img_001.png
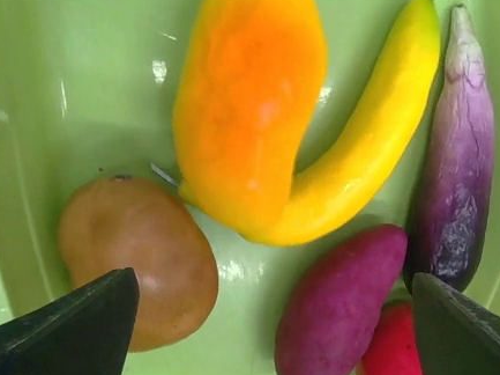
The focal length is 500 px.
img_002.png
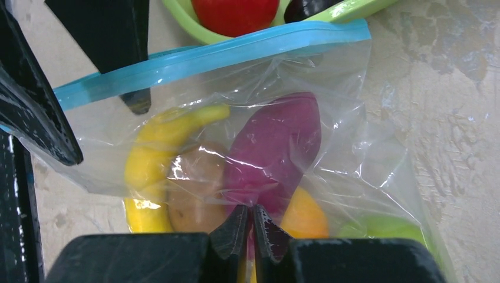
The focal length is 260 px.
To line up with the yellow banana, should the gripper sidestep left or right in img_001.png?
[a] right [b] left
a
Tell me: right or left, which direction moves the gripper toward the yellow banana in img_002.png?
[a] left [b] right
a
